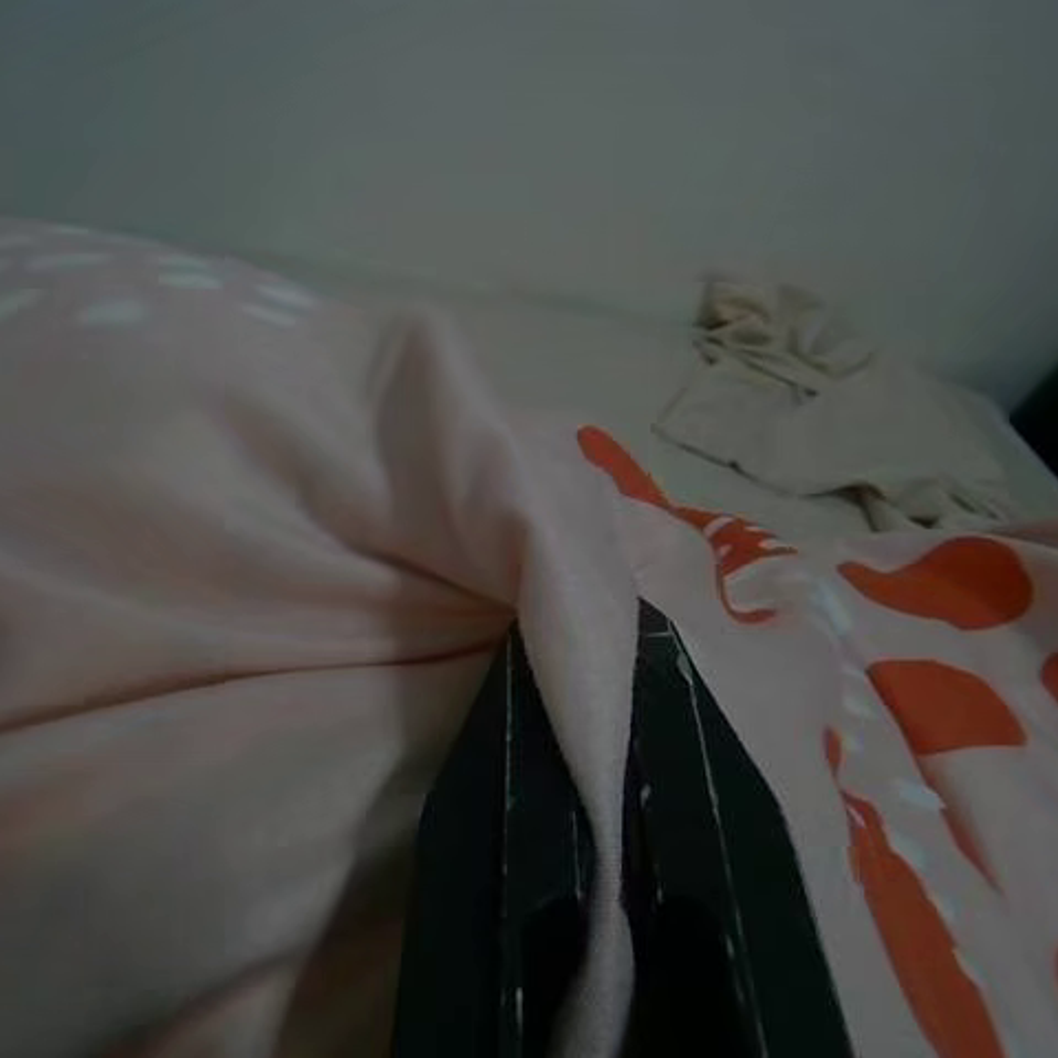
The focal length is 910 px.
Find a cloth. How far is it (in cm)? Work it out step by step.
Pixel: (799, 402)
Opposite edges: (699, 350), (1004, 483)
Span in pixels = sqrt((1004 - 699)^2 + (483 - 350)^2) = 333 px
True span: about 35.4 cm
Distance = focal length * true span / span in pixels = 910 * 35.4 / 333 = 96.7 cm
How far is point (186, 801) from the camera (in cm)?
8.6
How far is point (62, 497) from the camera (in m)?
0.109
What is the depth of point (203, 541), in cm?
10.8
